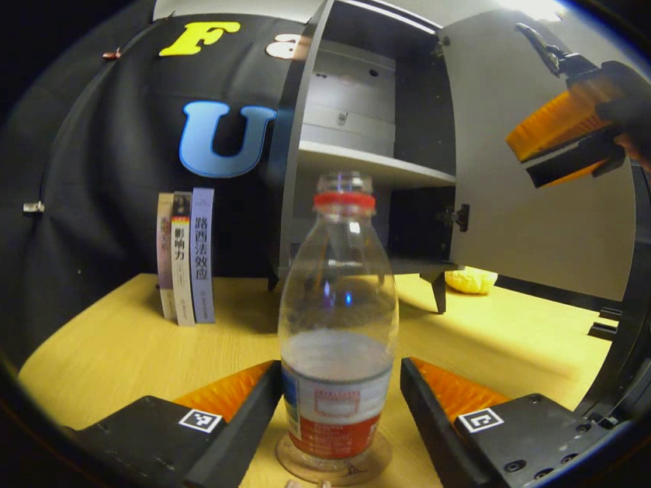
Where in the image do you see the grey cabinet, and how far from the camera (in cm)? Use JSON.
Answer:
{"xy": [343, 103], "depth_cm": 59.7}

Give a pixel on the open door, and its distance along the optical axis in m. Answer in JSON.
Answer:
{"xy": [529, 217], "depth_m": 0.296}

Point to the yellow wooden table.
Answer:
(111, 351)

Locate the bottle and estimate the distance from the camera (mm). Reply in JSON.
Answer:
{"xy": [338, 328], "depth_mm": 109}

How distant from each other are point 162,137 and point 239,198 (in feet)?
1.145

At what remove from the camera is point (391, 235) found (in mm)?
668

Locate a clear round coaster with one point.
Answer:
(335,468)

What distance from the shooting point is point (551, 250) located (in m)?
0.255

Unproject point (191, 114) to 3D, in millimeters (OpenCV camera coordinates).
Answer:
(-433, -463, 601)

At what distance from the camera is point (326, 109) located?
0.582m

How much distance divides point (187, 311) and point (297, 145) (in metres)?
0.352

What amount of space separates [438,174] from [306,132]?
1.168 ft

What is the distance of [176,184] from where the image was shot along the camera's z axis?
0.623m

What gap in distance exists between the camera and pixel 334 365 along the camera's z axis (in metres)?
0.106

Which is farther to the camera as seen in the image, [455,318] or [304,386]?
[455,318]

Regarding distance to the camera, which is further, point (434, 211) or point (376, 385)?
point (434, 211)

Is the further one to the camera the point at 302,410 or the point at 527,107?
the point at 527,107

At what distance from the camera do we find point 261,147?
2.336 feet

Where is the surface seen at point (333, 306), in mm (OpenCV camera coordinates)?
(3, 32, 110)

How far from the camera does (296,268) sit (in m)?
0.123

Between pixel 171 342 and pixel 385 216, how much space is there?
61.8cm

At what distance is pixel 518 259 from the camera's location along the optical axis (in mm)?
313
